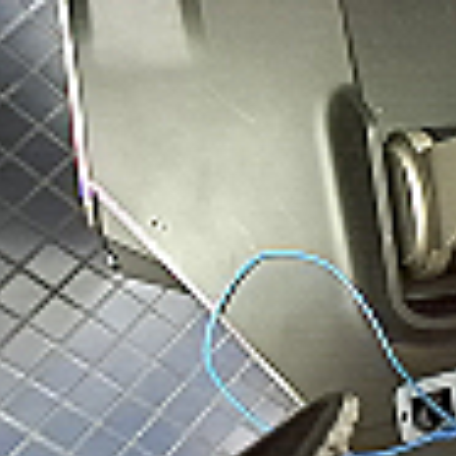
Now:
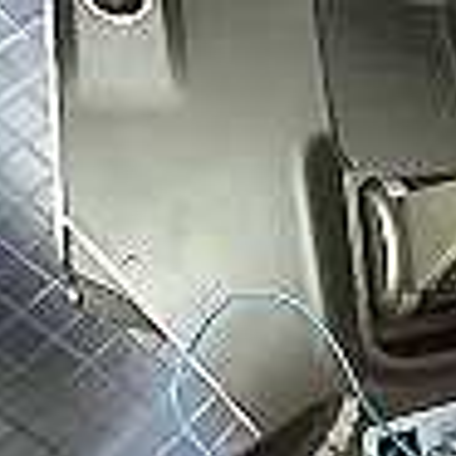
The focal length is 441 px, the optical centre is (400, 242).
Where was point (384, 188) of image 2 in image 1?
[409, 140]
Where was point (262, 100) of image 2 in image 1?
[280, 53]
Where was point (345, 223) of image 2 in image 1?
[370, 178]
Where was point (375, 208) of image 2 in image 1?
[399, 162]
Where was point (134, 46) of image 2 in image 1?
[146, 1]
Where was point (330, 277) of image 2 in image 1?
[358, 235]
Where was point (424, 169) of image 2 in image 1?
[452, 120]
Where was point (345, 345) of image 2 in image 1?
[375, 306]
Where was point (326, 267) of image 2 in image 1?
[352, 226]
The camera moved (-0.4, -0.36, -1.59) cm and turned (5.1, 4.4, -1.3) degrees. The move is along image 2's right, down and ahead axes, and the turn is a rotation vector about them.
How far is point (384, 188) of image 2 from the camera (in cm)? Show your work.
In image 1: (409, 140)
Lens distortion: small
Corrected for the turn = (409, 140) rotated by (-5.1, -4.4, 1.3) degrees = (377, 180)
Parallax in y = 180 - 188 = -8 px, too small to triangulate
Estimated depth ≈ 35.7 cm
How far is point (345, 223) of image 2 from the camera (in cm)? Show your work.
In image 1: (370, 178)
Lens distortion: small
Corrected for the turn = (370, 178) rotated by (-5.1, -4.4, 1.3) degrees = (337, 216)
Parallax in x = 337 - 345 = -8 px, too small to triangulate
Estimated depth ≈ 37.9 cm
